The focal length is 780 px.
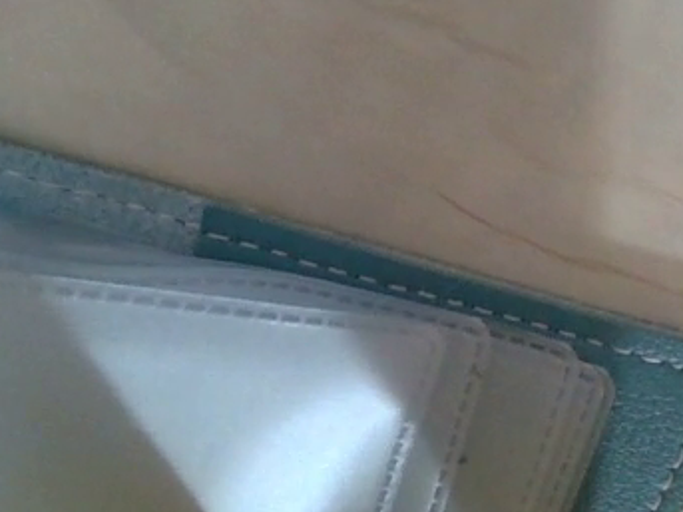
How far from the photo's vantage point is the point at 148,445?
84 millimetres

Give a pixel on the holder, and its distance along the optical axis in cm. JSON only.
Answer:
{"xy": [668, 443], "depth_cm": 8.1}

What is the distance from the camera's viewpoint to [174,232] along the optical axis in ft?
0.264

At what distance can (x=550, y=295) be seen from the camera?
0.079 metres

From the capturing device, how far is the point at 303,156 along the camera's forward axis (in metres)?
0.078

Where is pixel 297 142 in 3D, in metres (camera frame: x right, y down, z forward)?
(-0.004, -0.011, 0.078)

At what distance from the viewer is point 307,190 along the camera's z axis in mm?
79

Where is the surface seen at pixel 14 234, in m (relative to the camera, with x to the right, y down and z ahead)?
(-0.032, -0.002, 0.081)

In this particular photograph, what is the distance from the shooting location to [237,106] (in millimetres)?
78

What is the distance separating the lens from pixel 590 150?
0.246ft

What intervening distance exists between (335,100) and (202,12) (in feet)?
0.047

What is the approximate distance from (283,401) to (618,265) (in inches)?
1.46

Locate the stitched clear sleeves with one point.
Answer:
[371, 443]

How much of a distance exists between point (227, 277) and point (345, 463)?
2.4cm

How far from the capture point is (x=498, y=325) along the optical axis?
0.079m
